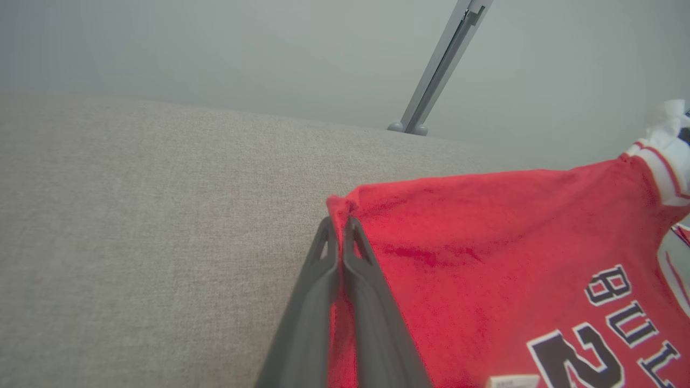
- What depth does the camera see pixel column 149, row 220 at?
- Looks like 0.152 m.
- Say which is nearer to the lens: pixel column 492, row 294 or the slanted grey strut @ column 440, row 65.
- It looks like pixel column 492, row 294 is nearer.
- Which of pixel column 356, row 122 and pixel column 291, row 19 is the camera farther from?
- My answer is pixel column 356, row 122.
